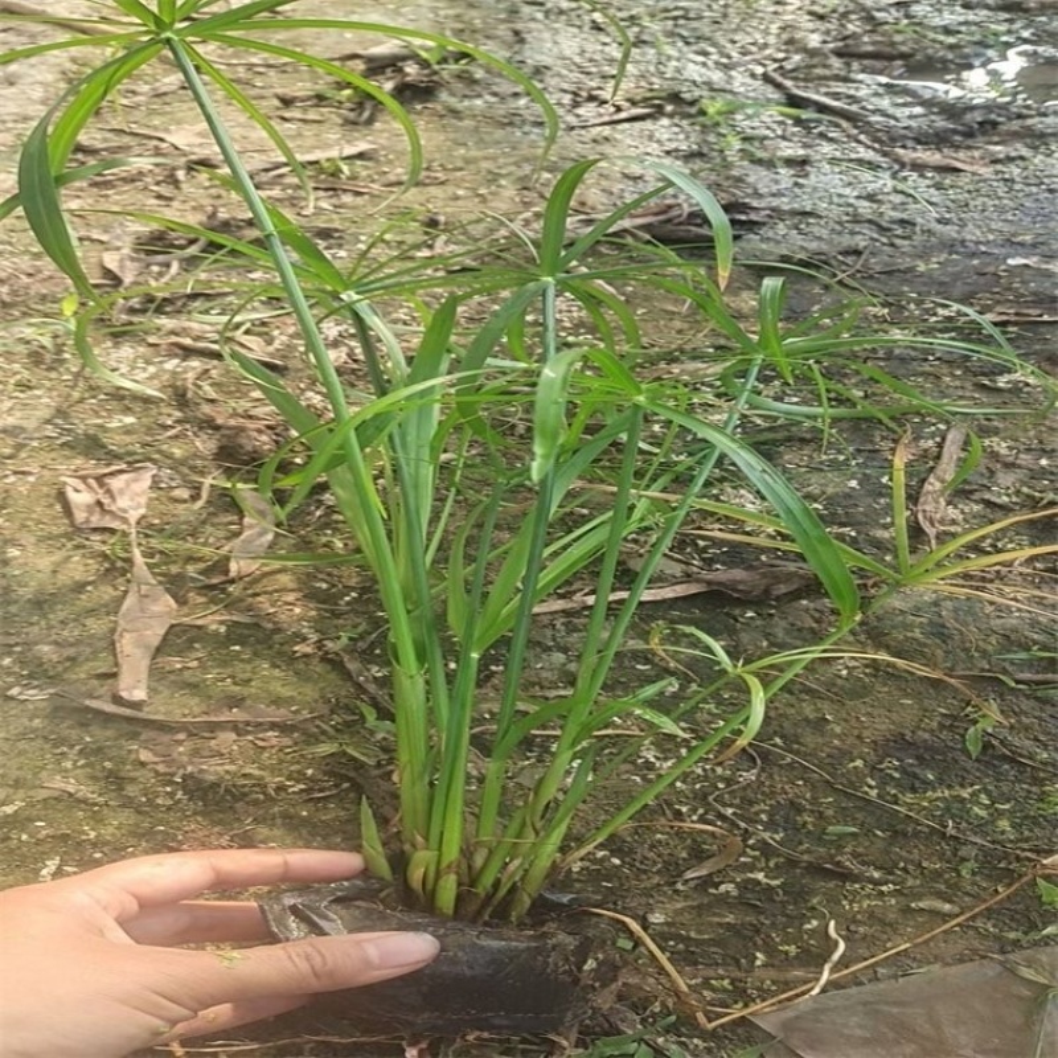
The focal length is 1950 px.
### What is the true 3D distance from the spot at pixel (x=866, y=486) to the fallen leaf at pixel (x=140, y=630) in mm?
It comes to 289 mm.

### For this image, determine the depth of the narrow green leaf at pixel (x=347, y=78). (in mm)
Around 510 mm.

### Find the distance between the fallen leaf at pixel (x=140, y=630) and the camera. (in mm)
It's roughly 675 mm from the lens.

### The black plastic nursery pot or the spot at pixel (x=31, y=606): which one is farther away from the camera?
The spot at pixel (x=31, y=606).

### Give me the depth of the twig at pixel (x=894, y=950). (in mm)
Somewhere near 551 mm.

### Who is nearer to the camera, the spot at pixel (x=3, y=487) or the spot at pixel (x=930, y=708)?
Closer: the spot at pixel (x=930, y=708)

